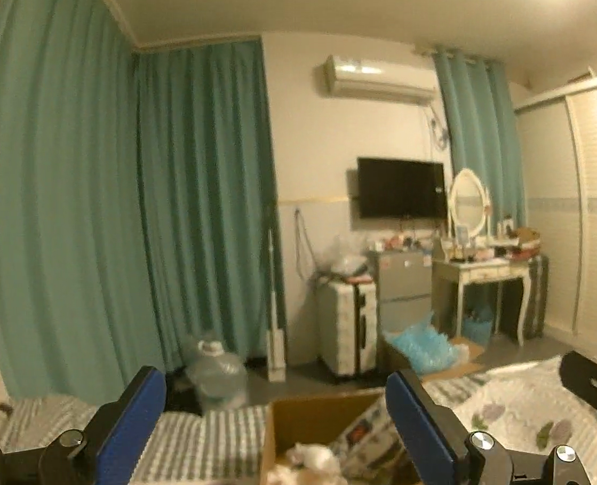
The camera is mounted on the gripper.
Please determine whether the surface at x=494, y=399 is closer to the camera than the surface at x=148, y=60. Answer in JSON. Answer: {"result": true}
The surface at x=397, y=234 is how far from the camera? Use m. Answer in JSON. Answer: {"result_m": 2.25}
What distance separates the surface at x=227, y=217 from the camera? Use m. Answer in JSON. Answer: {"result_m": 2.09}
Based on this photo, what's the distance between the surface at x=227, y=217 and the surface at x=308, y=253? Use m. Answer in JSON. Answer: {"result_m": 0.58}
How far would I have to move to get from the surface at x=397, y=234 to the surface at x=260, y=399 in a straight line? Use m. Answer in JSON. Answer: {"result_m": 1.43}
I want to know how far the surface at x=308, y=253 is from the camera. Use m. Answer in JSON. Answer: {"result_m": 2.18}
